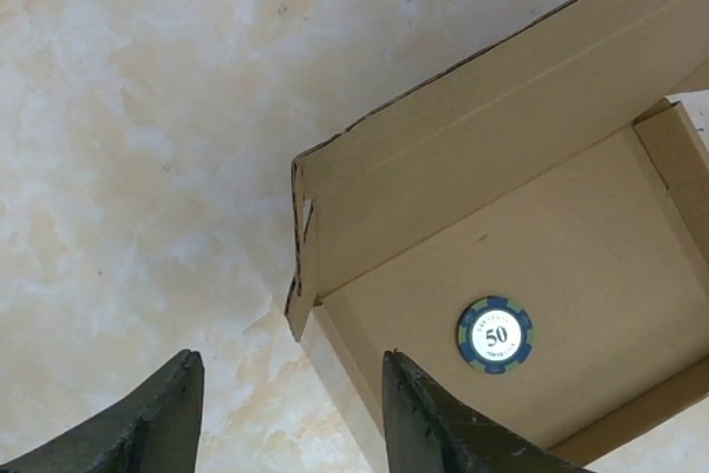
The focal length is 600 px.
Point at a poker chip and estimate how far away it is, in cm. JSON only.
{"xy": [493, 333], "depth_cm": 30.6}
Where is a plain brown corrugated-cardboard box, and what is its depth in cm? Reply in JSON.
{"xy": [591, 212], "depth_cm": 31.1}
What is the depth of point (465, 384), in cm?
30.8
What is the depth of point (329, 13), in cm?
30.6
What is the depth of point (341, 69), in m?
0.31
